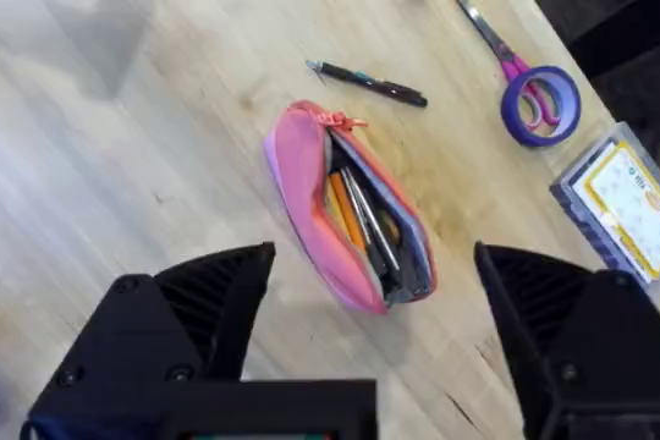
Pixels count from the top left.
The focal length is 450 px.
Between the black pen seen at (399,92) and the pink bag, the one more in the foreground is the pink bag.
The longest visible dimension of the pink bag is 22 cm.
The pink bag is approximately 11 cm in width.
